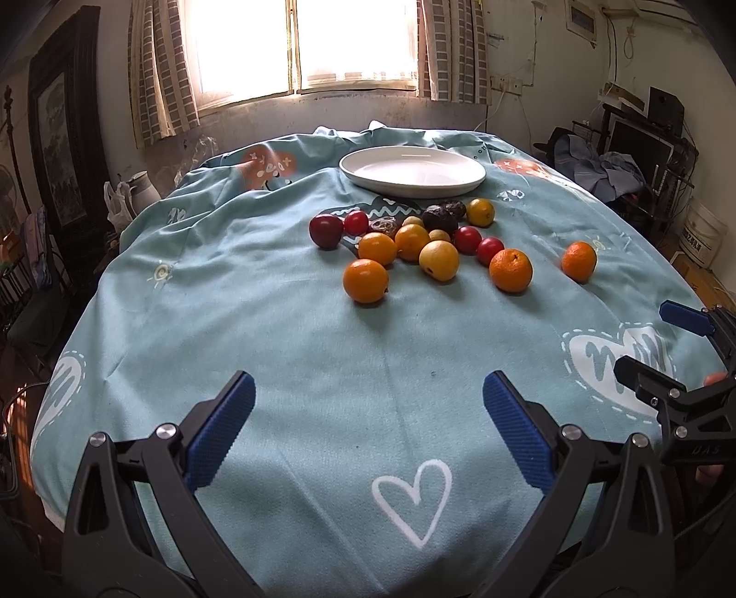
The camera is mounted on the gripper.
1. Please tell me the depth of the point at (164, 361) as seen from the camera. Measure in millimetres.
196
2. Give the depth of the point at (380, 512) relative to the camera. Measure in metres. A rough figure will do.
0.11
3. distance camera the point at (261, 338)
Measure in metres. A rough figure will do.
0.22
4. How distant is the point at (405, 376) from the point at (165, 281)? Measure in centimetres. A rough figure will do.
29
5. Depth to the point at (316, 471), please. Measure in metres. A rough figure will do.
0.13
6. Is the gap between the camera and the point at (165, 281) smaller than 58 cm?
Yep.
